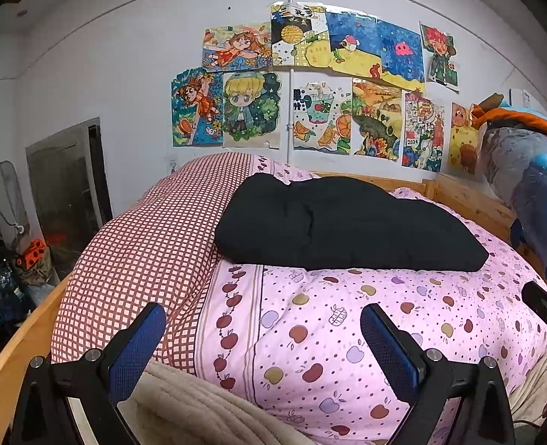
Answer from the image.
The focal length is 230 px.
(1) What's farther from the viewpoint: pixel (269,376) or pixel (394,273)?
Solution: pixel (394,273)
(2) What's the camera's distance to pixel (234,363)? I need it in mm. No need to be exact.
Solution: 212
(3) Please report how much more distance separates the camera from pixel (179,187) than from pixel (320,385). I need it in mm. No need to be exact.
Solution: 301
(4) Give the depth of pixel (129,149) relative to the camera. I need it in mm. No need to be exact.
Solution: 1024
(5) Camera distance of pixel (222,309)? I need it in mm. No need to be exact.
Solution: 254
(6) What distance separates pixel (129,149) from pixel (222,309)? I need it in mm. No need to be exact.
Solution: 1148
